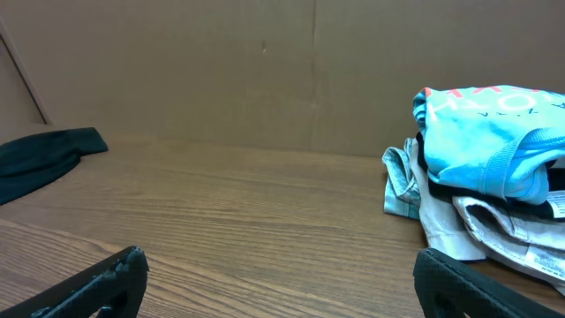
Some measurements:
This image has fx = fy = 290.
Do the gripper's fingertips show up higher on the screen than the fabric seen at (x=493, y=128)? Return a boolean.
False.

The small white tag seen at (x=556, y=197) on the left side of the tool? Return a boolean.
False

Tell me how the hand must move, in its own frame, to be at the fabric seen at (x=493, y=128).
227 millimetres to the right; 27 millimetres down; 220 millimetres forward.

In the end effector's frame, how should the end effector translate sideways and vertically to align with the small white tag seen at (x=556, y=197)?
284 millimetres to the right; 87 millimetres down.

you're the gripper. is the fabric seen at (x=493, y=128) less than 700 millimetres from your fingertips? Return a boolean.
True

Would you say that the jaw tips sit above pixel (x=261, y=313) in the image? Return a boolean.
True.

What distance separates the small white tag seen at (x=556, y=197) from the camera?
293 millimetres.

